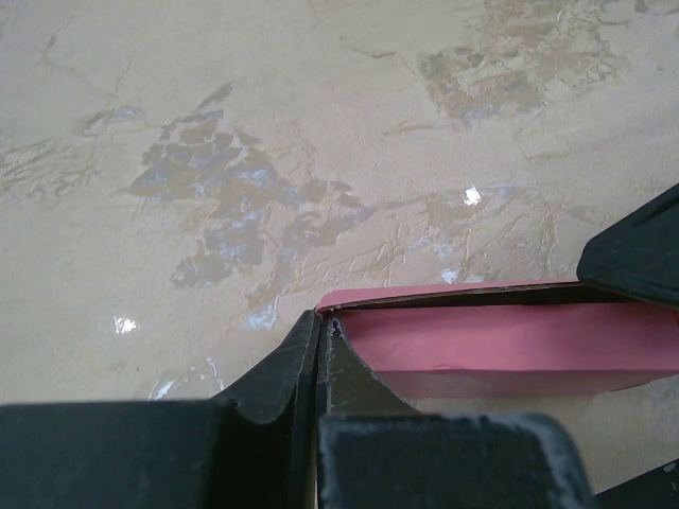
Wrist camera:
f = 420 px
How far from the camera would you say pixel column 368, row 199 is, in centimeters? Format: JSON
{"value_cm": 26.6}
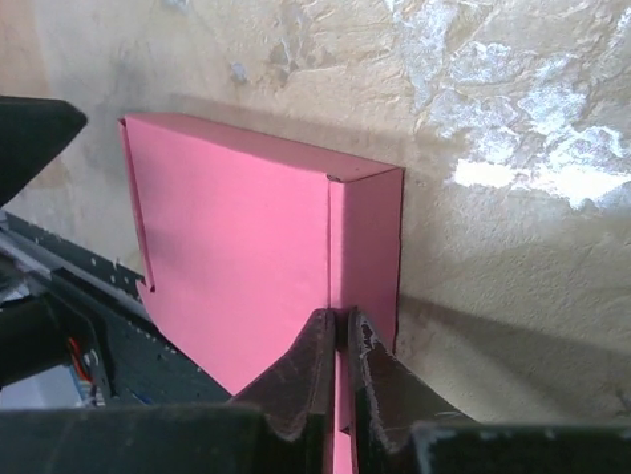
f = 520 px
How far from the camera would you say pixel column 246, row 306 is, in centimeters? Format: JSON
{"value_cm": 18.2}
